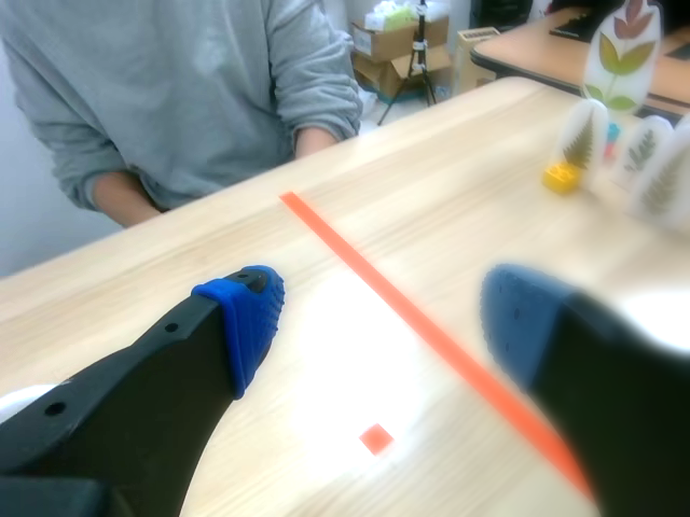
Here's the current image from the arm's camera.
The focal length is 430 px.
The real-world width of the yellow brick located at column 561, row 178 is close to 47 mm.
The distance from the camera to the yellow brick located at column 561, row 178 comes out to 527 mm.
